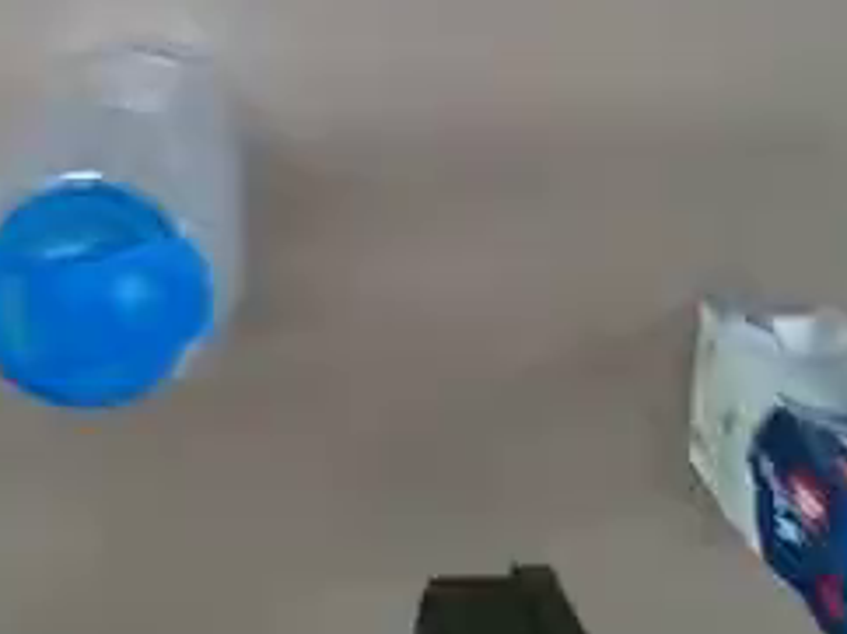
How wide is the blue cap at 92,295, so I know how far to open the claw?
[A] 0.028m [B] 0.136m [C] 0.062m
C
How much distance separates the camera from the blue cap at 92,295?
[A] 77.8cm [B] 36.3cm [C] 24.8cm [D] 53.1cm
B
